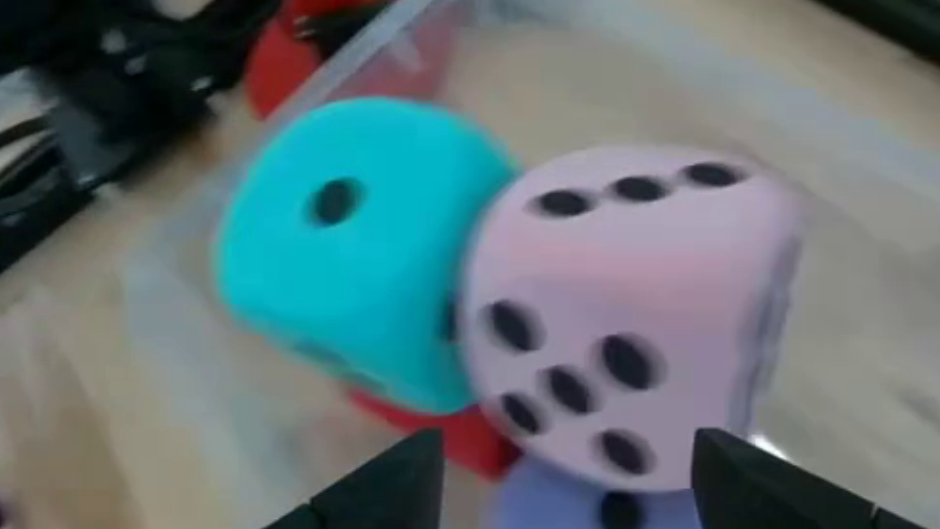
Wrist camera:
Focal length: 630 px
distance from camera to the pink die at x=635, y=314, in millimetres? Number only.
146
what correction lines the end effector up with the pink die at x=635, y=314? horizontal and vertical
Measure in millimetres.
right: 19 / up: 11
